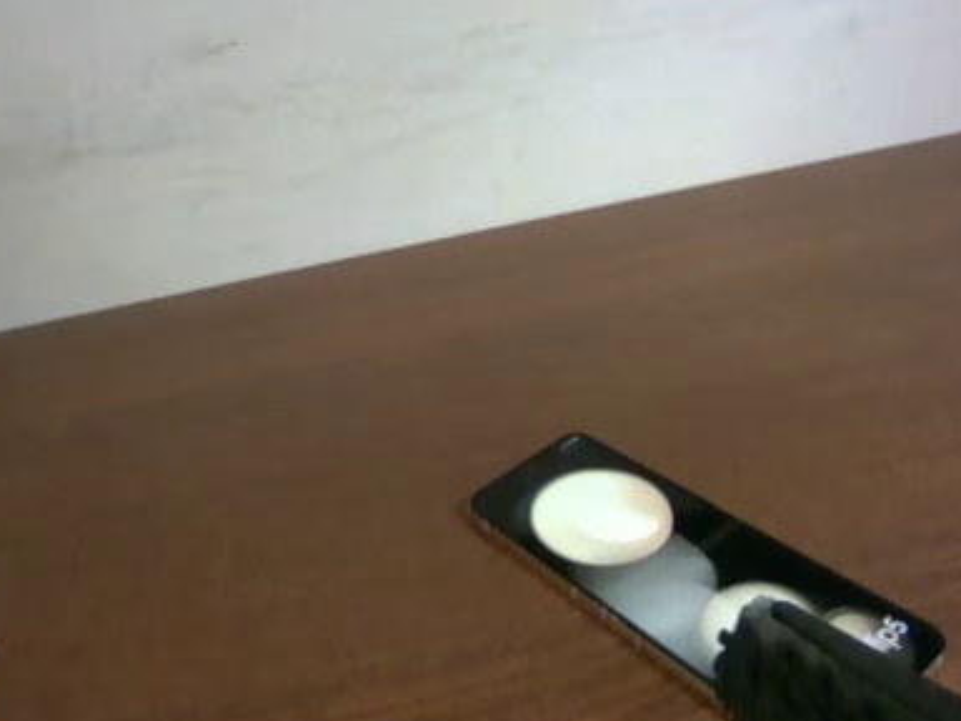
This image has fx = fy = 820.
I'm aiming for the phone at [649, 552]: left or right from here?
right

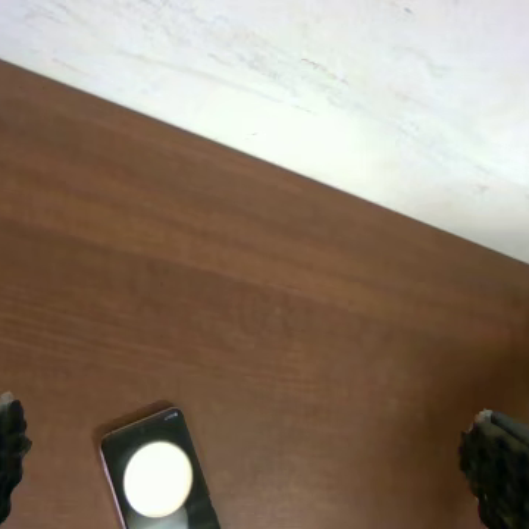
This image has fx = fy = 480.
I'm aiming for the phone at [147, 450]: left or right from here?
left

